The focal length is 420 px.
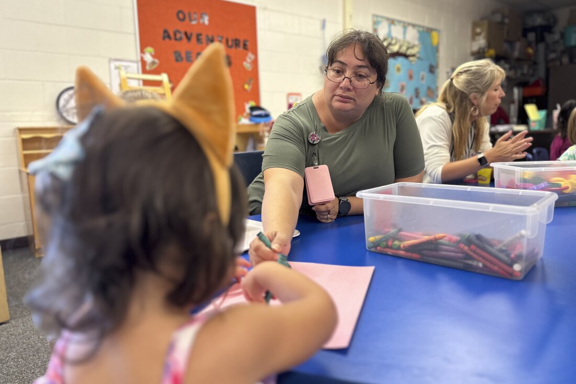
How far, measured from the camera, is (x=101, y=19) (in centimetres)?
307

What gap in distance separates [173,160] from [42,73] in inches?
119

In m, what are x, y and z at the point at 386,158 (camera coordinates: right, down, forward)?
(0.34, -0.12, 1.46)

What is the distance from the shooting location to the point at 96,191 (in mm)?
406

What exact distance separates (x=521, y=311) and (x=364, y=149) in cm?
87

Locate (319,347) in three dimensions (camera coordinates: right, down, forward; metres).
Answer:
(0.04, 0.19, 0.51)

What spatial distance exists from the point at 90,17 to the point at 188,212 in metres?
3.17

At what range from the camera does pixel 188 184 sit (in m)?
0.43

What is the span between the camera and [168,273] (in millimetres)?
447

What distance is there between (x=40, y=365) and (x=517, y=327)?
1707 millimetres

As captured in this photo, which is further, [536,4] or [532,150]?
[536,4]

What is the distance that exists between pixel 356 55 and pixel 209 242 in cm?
110

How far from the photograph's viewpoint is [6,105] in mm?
2803

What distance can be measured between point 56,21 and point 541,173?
121 inches

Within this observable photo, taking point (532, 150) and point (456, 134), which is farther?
point (532, 150)

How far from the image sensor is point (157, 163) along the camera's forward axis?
0.42 metres

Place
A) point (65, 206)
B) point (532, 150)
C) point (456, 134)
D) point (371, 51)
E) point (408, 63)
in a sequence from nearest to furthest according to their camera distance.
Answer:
point (65, 206)
point (371, 51)
point (456, 134)
point (532, 150)
point (408, 63)

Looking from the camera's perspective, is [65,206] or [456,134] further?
[456,134]

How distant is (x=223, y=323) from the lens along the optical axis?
1.46 ft

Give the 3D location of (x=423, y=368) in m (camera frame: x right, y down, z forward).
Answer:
(0.17, 0.22, 0.52)

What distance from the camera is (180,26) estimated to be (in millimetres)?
3438

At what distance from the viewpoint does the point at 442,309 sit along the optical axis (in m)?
0.66

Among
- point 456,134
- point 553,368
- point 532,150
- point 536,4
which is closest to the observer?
point 553,368
